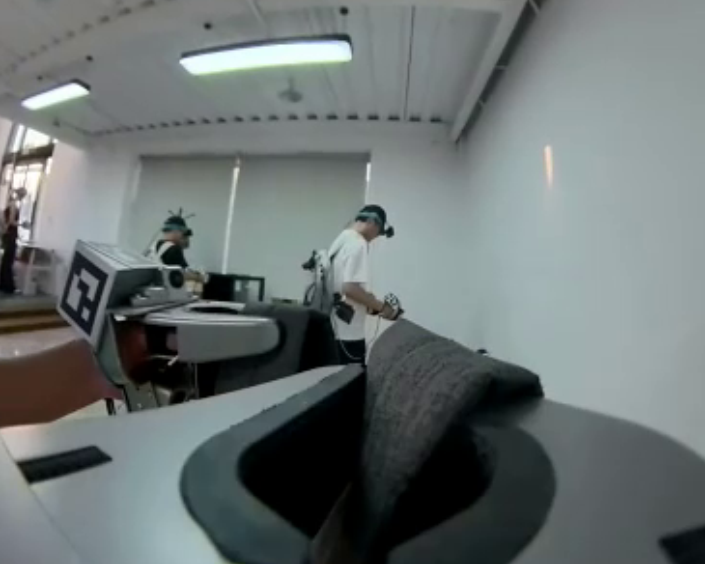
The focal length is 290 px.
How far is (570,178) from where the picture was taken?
969 millimetres

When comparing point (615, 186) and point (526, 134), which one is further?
point (526, 134)

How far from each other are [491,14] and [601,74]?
105.5 cm

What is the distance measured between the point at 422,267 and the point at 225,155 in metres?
2.743

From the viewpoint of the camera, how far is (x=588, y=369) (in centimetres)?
87.9

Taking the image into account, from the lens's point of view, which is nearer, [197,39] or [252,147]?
[197,39]

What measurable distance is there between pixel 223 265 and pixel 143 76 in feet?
7.109

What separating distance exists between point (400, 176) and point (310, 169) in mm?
1083

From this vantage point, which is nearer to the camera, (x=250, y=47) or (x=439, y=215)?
(x=250, y=47)

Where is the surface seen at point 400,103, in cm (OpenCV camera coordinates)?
(45.9, -173.4, 246.8)

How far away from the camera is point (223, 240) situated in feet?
10.943

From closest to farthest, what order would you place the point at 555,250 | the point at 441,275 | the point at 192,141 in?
the point at 555,250 < the point at 441,275 < the point at 192,141

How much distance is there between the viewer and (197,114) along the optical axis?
2810 millimetres

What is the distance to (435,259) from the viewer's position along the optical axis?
276.7cm

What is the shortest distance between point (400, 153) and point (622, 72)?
2421 mm

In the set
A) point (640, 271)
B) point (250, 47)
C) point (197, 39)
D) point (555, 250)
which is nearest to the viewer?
point (640, 271)

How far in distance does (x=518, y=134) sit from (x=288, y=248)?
255.1 centimetres

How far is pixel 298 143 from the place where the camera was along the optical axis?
2986 millimetres

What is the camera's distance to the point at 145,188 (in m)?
3.408

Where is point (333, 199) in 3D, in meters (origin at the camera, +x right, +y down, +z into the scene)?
(-0.224, -0.904, 3.148)

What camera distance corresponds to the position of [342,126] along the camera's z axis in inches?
114.28

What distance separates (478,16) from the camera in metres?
1.236

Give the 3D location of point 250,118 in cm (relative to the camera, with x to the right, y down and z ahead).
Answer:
(-122.0, -182.2, 293.0)
